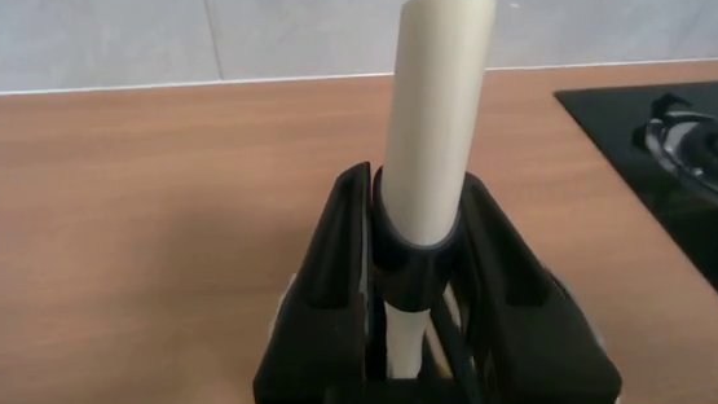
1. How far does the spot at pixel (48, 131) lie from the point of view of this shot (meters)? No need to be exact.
approximately 0.52 meters
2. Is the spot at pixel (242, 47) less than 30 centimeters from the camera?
no
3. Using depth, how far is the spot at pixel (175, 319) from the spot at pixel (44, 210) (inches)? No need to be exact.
approximately 8 inches
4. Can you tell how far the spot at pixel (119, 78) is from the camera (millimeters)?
approximately 610 millimeters
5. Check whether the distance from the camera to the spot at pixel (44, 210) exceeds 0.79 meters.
no
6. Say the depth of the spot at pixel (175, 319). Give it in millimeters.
approximately 379 millimeters
